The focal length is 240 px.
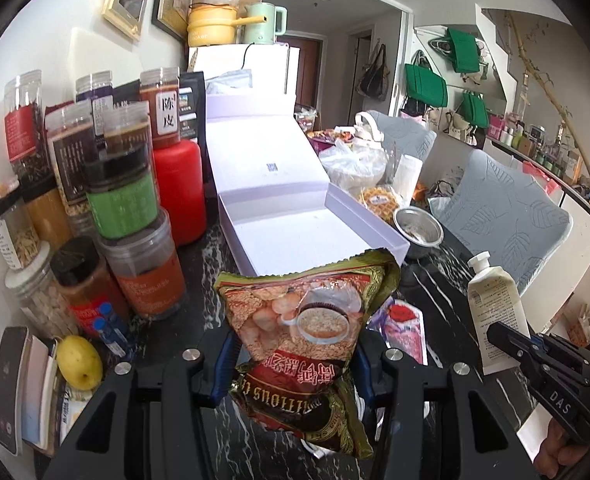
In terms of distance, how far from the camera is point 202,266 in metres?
0.32

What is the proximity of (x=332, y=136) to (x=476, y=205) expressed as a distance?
511 mm

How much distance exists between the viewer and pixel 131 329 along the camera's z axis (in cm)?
21.9

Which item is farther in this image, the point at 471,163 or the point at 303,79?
the point at 303,79

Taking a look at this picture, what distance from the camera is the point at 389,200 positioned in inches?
17.46

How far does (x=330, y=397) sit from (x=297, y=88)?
417.8 centimetres

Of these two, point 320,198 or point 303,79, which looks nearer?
point 320,198

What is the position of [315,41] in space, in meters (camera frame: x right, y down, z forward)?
(0.356, -3.224, 2.879)

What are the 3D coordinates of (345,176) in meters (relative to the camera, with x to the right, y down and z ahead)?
(0.100, -0.127, 0.454)

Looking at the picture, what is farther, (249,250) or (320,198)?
(320,198)

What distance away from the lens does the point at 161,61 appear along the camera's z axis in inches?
24.21

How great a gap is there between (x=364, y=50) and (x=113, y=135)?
3.32 m

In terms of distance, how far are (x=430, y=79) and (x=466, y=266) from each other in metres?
1.95

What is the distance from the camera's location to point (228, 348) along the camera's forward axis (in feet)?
0.27

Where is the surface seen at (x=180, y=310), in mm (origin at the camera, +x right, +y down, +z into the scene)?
(-139, 84, 256)

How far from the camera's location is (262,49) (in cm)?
82.0

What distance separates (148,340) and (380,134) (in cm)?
71.9

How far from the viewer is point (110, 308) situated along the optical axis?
6.72 inches

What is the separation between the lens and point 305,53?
299.3cm

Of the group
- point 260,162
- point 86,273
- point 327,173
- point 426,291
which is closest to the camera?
point 86,273

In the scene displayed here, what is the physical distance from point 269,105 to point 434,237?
45.5 centimetres

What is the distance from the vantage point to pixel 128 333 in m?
0.20

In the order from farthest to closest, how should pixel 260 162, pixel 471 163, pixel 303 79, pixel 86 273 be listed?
pixel 303 79
pixel 471 163
pixel 260 162
pixel 86 273
